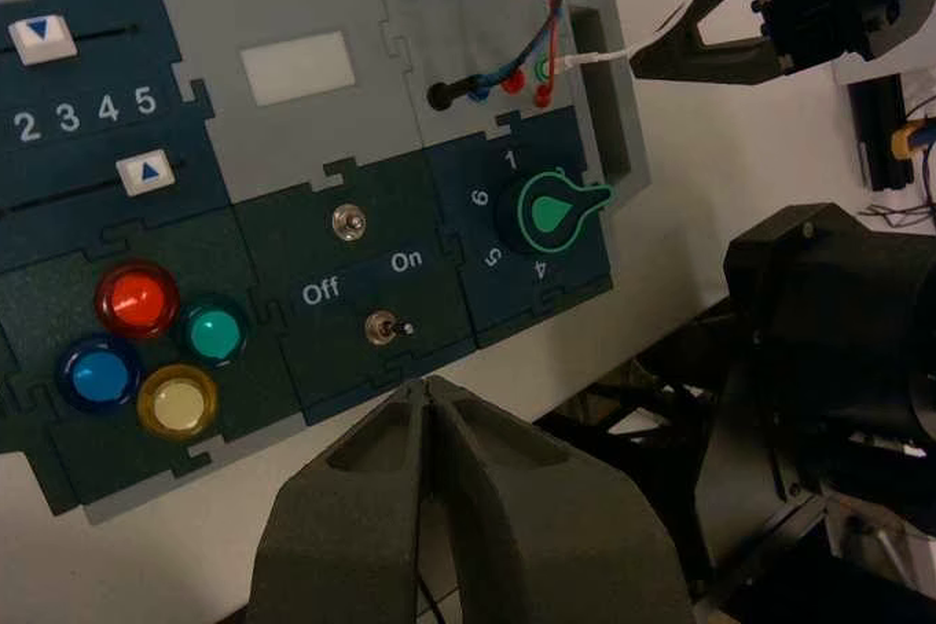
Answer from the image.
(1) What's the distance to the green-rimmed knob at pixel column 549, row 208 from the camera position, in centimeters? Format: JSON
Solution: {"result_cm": 30.5}
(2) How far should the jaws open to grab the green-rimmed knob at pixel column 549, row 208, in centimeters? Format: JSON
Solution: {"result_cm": 4.7}
